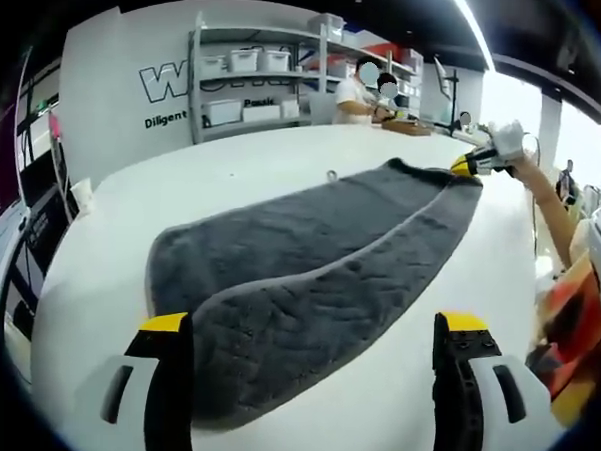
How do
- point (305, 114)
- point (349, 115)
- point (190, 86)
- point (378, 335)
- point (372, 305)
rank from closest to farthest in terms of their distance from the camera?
point (378, 335)
point (372, 305)
point (349, 115)
point (190, 86)
point (305, 114)

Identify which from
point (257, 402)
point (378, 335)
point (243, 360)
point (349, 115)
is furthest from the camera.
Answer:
point (349, 115)

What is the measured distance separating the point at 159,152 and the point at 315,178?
246.6 centimetres

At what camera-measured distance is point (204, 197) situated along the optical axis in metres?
0.37

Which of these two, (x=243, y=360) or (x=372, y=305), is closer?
(x=243, y=360)

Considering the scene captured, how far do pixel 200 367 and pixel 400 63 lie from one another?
5689 millimetres

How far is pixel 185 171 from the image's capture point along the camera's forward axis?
1.719 ft

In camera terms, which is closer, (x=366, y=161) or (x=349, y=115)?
(x=366, y=161)

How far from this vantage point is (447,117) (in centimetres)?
158.5

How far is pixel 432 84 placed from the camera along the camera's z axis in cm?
373.1

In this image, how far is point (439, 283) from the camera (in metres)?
0.19

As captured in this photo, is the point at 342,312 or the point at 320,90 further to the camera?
the point at 320,90

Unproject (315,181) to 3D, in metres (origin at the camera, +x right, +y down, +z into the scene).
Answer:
(0.029, -0.087, 0.414)

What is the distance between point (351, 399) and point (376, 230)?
20.6 centimetres

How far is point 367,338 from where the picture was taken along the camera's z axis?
0.14m

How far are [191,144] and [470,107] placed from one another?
595.6 cm

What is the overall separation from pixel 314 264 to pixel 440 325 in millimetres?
149

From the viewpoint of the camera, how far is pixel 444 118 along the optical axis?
5.295 feet

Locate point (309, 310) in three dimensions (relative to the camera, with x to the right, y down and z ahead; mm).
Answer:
(7, 71, 167)

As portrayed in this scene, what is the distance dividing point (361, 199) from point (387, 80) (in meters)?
2.07

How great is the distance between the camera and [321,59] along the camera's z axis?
2.00 meters

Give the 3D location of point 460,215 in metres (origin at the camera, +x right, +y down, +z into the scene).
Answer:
(0.279, -0.017, 0.294)

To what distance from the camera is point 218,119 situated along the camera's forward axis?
1.98 m
